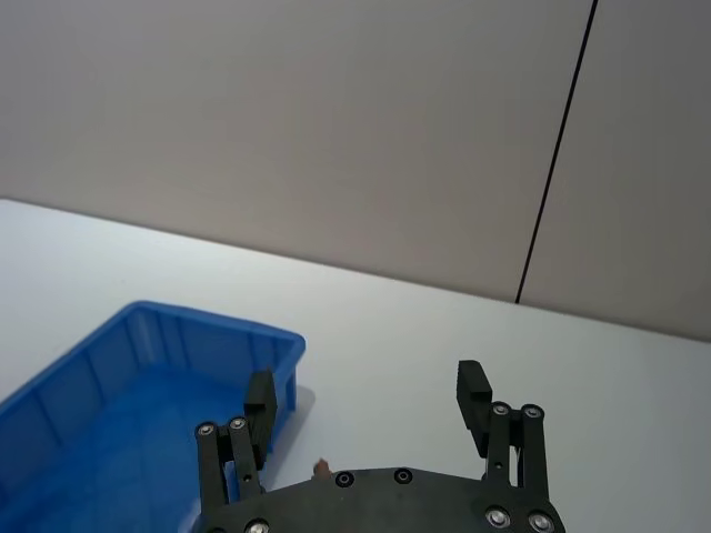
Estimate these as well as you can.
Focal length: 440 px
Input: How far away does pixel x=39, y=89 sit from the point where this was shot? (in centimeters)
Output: That's 65.8 centimeters.
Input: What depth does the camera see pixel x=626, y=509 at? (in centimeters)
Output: It's about 32.3 centimeters away.
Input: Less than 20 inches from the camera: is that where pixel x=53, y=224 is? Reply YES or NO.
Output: NO
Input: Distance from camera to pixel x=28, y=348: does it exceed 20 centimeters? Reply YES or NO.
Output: YES
